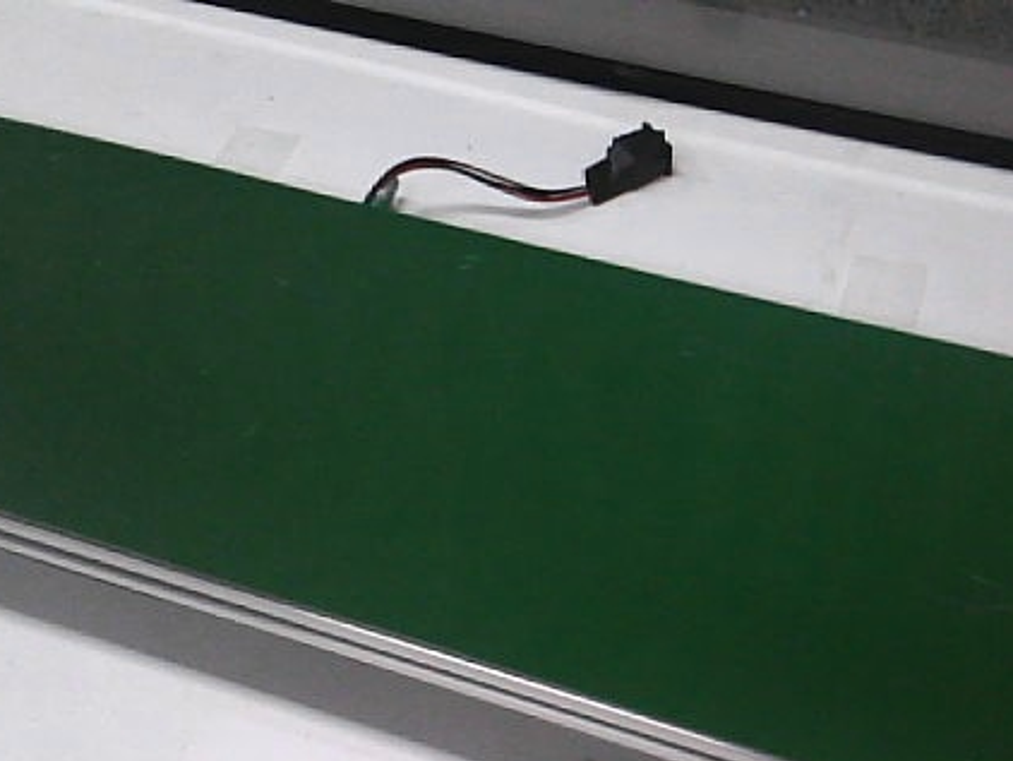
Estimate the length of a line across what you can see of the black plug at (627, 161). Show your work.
Real size ~ 3.9 cm
Edge pixels: (586, 181), (667, 144)
Size in pixels = sqrt((667 - 586)**2 + (181 - 144)**2) = 89 px
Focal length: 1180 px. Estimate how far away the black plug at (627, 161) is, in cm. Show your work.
Distance from the camera = focal length * real size / size in pixels = 1180 * 3.9 / 89 = 51.7 cm
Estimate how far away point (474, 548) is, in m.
0.327
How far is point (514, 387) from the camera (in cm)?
35.7
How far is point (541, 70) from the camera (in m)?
0.556
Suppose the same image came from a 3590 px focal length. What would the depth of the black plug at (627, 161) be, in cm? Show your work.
Distance from the camera = focal length * real size / size in pixels = 3590 * 3.9 / 89 = 157.3 cm
